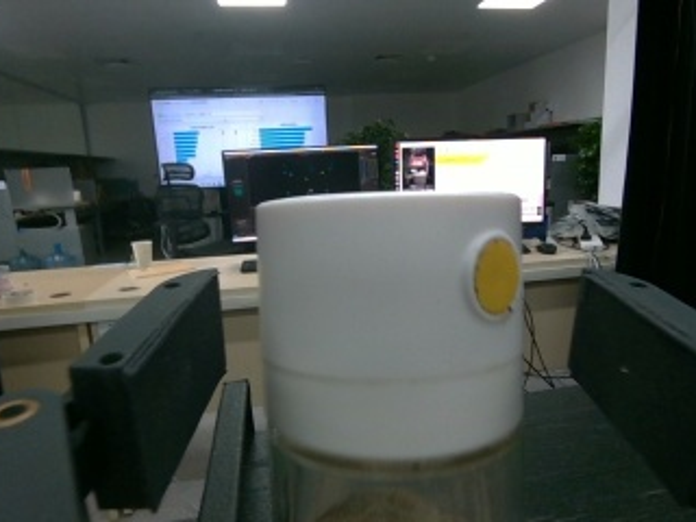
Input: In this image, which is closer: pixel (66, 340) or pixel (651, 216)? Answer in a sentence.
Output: Measured from the camera, the closer of pixel (66, 340) and pixel (651, 216) is pixel (651, 216).
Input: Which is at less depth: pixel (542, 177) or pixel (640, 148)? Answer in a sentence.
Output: When pixel (542, 177) and pixel (640, 148) are compared by distance to the camera, the closer is pixel (640, 148).
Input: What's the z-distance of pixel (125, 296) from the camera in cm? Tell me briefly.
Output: The camera is separated from pixel (125, 296) by 125 centimetres.
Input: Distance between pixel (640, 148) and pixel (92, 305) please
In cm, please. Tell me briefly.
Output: Pixel (640, 148) and pixel (92, 305) sit about 135 centimetres from each other.
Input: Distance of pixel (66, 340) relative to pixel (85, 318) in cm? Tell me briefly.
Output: The distance of pixel (85, 318) from pixel (66, 340) is about 9 centimetres.
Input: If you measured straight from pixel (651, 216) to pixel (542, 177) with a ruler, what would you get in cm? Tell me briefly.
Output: As the crow flies, pixel (651, 216) to pixel (542, 177) is 60 centimetres.
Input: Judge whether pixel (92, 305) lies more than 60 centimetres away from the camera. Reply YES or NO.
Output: YES.
